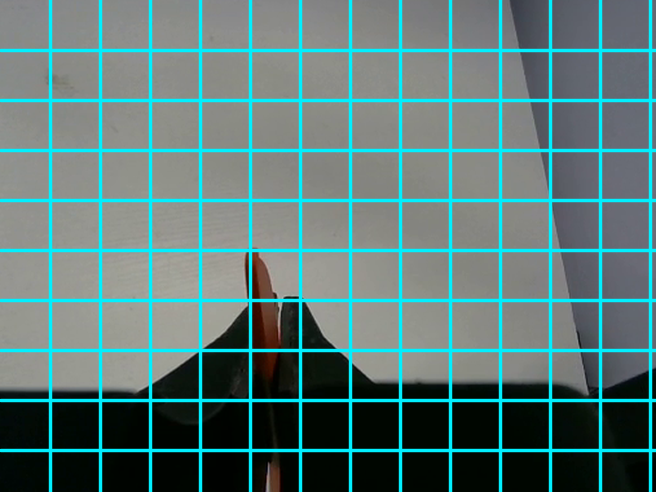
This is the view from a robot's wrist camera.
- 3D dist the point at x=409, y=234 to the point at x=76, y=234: 33.5 cm.
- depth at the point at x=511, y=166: 68.2 cm.
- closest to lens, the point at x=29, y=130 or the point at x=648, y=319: The point at x=29, y=130.
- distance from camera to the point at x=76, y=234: 35.7 cm.
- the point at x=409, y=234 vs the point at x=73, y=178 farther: The point at x=409, y=234.
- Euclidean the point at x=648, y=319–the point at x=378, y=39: 51.8 cm.
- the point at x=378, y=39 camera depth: 56.3 cm.
